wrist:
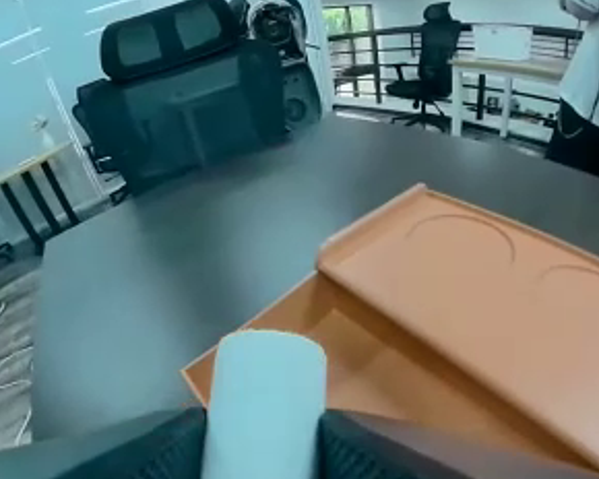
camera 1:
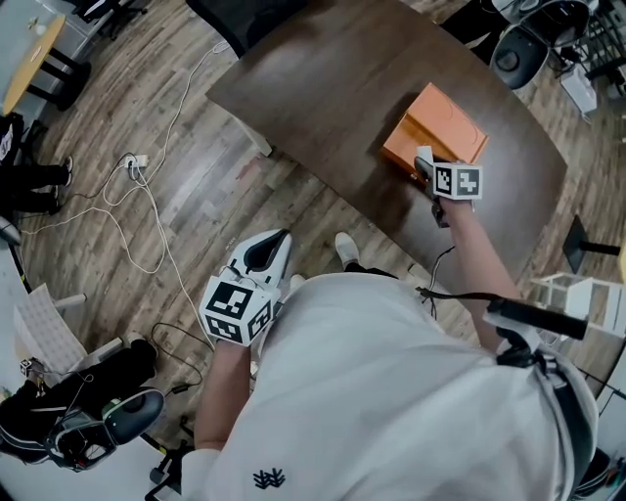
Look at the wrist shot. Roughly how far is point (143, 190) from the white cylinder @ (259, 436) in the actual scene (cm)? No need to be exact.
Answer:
79cm
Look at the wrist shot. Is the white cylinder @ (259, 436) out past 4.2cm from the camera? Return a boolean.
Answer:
true
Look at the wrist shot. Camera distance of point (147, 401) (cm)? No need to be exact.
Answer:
22cm
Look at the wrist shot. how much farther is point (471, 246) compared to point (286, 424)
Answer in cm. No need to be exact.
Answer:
13cm
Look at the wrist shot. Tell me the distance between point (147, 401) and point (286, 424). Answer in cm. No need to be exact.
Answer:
20cm
